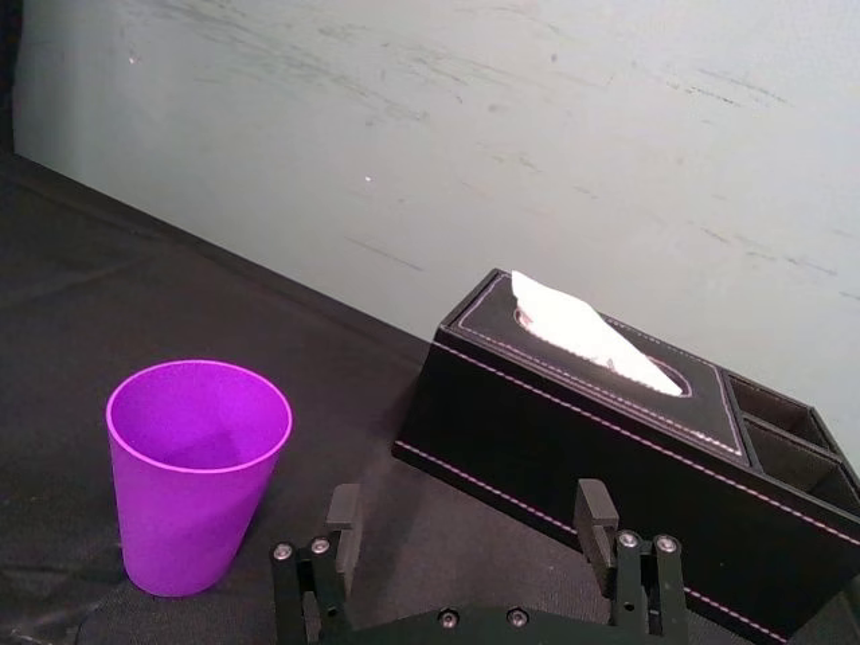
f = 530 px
Please estimate the real-world length of the purple cup @ (195,472), taking its longest visible dimension. In cm, please. Round it.
Answer:
9
Depth reading at the purple cup @ (195,472)? In cm, please. Round it.
Answer:
17
I'd like to know the width of the purple cup @ (195,472). In cm, please. Round it.
Answer:
5
